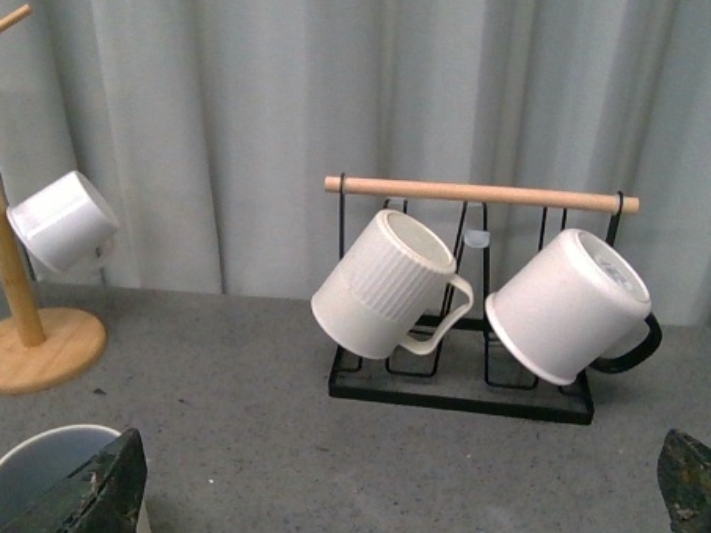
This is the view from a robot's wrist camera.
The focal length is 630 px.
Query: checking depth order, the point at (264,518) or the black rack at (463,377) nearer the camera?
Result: The point at (264,518).
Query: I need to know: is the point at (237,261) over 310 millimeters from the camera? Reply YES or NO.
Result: YES.
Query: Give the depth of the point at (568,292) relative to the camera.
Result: About 44.4 centimeters.
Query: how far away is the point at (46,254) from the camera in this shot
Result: About 52.2 centimeters.
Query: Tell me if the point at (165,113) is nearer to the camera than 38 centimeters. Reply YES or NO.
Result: NO.
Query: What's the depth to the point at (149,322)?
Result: About 64.7 centimeters.
